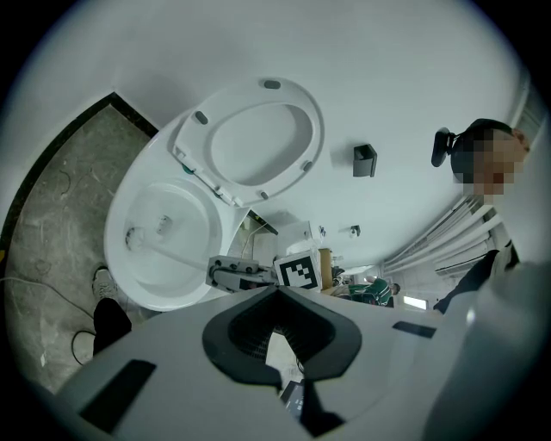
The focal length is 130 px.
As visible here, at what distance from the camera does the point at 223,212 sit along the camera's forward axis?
48.9 centimetres

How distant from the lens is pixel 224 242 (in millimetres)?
467

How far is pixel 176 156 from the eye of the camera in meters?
0.310

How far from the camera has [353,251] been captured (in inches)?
96.66

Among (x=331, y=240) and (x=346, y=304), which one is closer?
(x=346, y=304)

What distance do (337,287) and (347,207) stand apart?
148.3 centimetres

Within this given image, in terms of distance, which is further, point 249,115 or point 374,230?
point 374,230

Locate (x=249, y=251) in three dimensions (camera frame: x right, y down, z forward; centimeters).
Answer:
(-25.0, 28.1, 123.8)

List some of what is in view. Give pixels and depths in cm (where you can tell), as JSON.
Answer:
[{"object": "person", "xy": [491, 259]}, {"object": "bowl", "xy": [176, 216], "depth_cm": 47.8}]

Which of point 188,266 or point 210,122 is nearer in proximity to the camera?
point 210,122

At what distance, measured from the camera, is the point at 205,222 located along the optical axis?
1.603 ft

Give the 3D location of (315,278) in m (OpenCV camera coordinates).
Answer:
(0.064, 0.089, 0.191)

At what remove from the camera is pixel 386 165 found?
0.699 metres

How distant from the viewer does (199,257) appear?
1.436 feet

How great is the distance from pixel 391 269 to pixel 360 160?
4.459 m

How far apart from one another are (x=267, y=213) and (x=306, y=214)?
0.396m

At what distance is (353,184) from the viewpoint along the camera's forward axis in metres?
0.895

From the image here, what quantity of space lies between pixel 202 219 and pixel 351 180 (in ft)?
3.212
